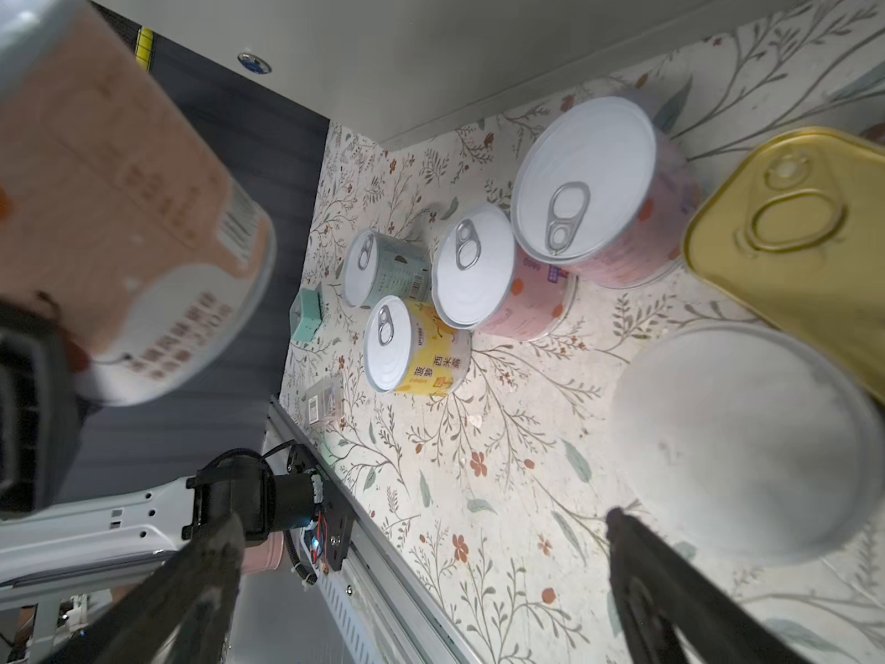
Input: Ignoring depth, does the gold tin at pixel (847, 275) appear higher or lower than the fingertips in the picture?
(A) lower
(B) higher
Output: (B) higher
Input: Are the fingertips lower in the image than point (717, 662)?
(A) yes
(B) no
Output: (B) no
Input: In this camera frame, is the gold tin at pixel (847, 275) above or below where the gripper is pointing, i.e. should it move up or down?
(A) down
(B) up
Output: (B) up
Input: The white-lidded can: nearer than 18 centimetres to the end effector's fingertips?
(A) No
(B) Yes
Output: (B) Yes
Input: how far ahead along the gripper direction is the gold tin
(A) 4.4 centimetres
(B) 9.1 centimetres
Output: (A) 4.4 centimetres
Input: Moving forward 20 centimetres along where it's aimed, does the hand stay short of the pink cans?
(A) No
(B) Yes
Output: (A) No
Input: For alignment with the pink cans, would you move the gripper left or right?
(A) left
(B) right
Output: (B) right
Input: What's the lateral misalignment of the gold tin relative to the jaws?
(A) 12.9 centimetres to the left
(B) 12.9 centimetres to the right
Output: (B) 12.9 centimetres to the right
